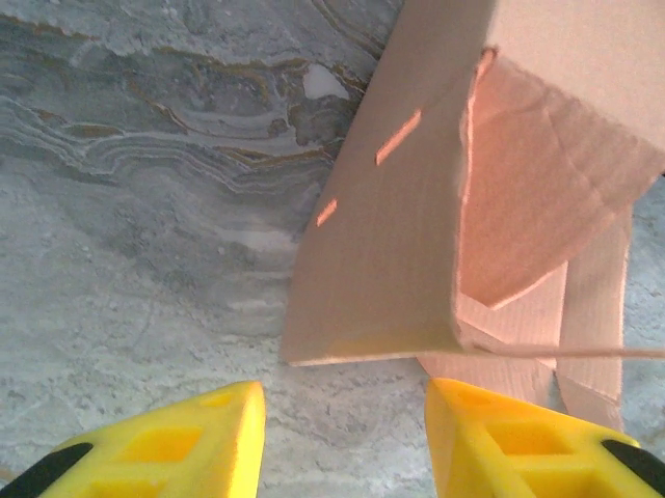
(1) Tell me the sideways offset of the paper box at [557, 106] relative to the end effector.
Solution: The lateral shift required before the jaws line up with the paper box at [557, 106] is 3.5 centimeters right.
